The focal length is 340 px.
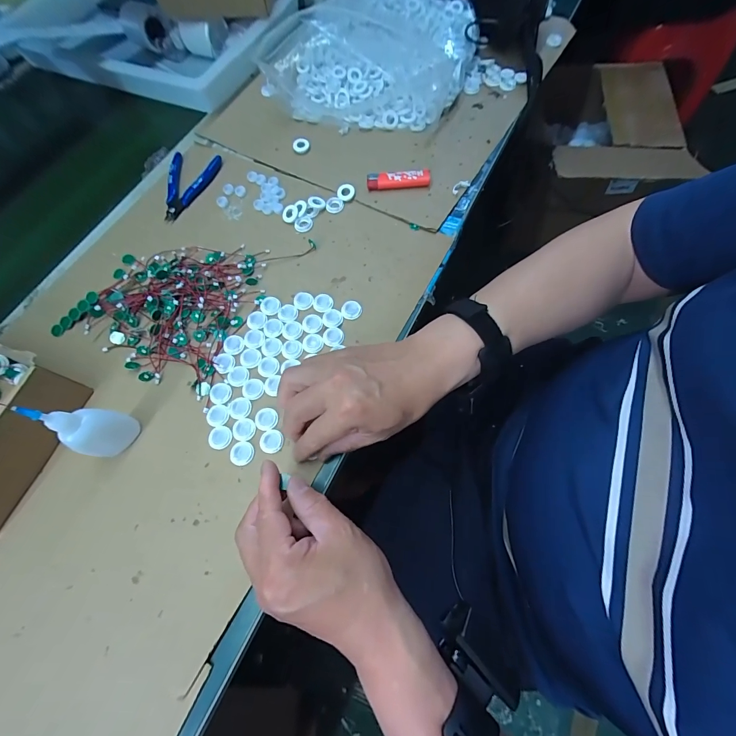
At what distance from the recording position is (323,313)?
0.392 meters

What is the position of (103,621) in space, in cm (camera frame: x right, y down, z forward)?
(-22.3, 21.3, 29.0)

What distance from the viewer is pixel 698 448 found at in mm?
221

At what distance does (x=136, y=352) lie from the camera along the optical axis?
1.246 feet

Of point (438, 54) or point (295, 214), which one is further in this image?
point (438, 54)

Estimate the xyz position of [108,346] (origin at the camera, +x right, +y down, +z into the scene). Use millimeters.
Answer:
(-294, -24, 391)

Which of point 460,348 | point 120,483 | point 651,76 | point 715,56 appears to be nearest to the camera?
point 460,348

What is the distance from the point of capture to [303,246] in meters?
0.427

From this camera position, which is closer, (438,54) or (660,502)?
(660,502)

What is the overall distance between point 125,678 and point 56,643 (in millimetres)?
69

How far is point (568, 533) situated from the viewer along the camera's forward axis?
277 millimetres

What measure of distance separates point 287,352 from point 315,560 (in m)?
0.211

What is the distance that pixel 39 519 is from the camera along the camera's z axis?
0.324 m

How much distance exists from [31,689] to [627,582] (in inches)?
18.20

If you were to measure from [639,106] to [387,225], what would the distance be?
0.957m

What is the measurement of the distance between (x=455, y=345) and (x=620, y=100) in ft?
3.482

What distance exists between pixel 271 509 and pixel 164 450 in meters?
0.161

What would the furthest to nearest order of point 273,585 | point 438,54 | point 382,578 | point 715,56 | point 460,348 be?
point 715,56, point 438,54, point 460,348, point 382,578, point 273,585

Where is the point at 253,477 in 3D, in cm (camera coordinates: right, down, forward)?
(-11.1, 10.6, 33.2)

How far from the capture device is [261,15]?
0.531 m

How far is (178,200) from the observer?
459mm

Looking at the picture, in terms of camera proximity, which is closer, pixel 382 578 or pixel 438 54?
pixel 382 578

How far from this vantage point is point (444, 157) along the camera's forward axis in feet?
1.536
